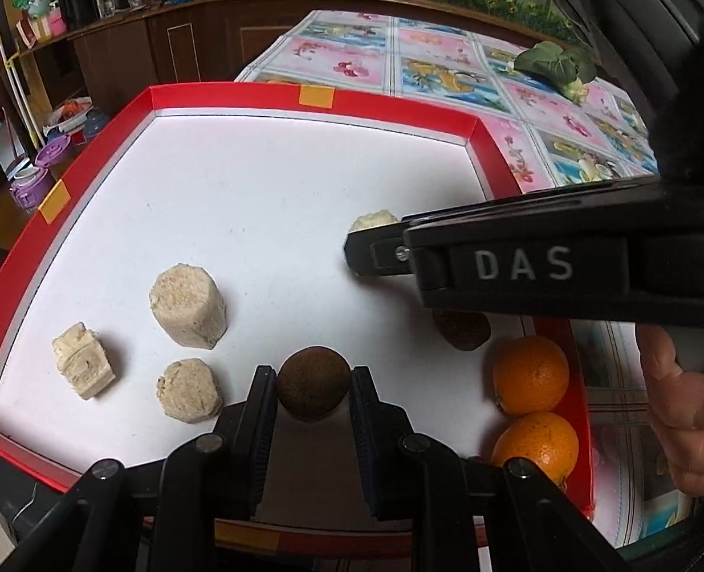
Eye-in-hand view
So how far is the brown ball at (x=314, y=391) from the red tray at (x=226, y=91)?
(a) 0.23m (b) 0.50m (c) 0.34m (d) 0.75m
=> (a) 0.23m
Which is nearer to us in this shot, the surface at (x=192, y=80) or the dark fruit at (x=462, y=329)?
(a) the surface at (x=192, y=80) (b) the dark fruit at (x=462, y=329)
=> (b) the dark fruit at (x=462, y=329)
Is the surface at (x=555, y=61) farther from the camera than the red tray at (x=226, y=91), or is it the other way around?
(a) the surface at (x=555, y=61) (b) the red tray at (x=226, y=91)
=> (a) the surface at (x=555, y=61)
Under 0.05m from the camera, the brown ball at (x=314, y=391)?
(a) No (b) Yes
=> (a) No
What is the Euclidean distance between the dark fruit at (x=462, y=329) and the surface at (x=250, y=322)?
(a) 0.02m (b) 0.17m (c) 0.09m (d) 0.04m
=> (c) 0.09m
